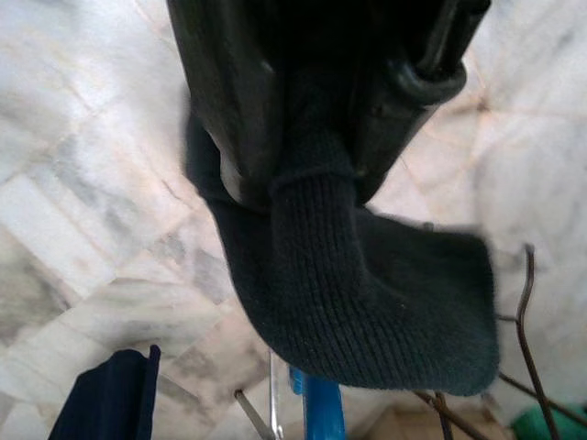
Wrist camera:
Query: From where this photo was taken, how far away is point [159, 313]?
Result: 0.948 m
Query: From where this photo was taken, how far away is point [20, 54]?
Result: 0.603 m
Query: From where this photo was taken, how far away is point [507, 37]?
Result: 0.786 m
